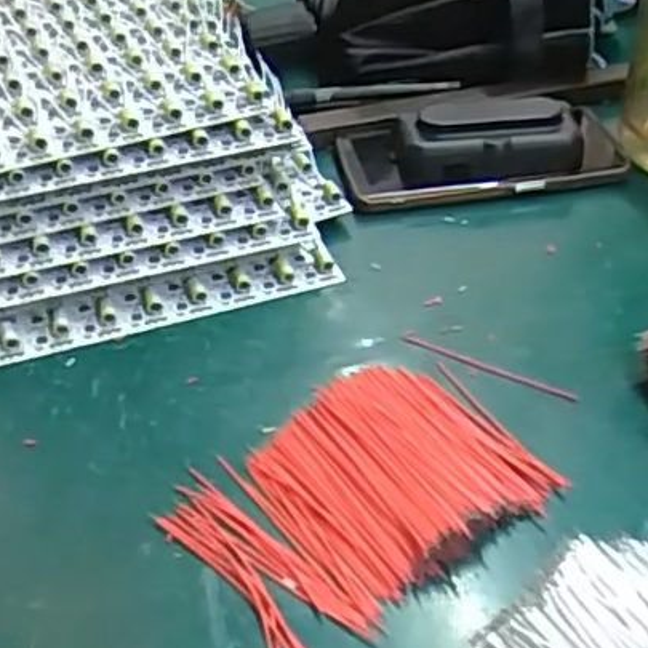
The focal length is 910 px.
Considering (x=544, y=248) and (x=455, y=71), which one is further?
(x=455, y=71)

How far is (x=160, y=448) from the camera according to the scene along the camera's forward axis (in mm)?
383

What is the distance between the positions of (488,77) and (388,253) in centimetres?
17.0

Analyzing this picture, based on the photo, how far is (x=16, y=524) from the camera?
357 millimetres

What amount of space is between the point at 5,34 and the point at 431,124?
0.259 m

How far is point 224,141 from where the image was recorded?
17.95 inches

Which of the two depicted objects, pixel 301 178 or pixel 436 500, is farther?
pixel 301 178

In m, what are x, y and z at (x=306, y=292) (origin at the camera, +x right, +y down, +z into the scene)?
(-0.009, -0.016, 0.463)

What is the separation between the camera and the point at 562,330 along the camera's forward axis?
0.430 meters

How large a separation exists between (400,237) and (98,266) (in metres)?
0.161

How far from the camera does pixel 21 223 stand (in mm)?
436

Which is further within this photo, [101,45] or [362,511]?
[101,45]

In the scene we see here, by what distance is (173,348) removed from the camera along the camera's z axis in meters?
0.428

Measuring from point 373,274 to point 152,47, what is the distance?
0.189 m

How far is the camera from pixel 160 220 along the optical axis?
449 mm

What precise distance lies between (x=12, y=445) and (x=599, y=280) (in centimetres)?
28.6

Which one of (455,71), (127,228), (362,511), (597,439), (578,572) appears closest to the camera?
(578,572)

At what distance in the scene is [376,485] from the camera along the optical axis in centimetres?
34.8

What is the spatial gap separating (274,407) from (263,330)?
5.2cm

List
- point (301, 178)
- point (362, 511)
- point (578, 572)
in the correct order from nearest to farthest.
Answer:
1. point (578, 572)
2. point (362, 511)
3. point (301, 178)

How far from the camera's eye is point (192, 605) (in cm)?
32.9

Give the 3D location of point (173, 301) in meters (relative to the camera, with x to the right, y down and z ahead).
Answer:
(-0.074, -0.011, 0.448)

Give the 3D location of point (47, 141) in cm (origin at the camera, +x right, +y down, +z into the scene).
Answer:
(-13.5, -8.9, 44.0)
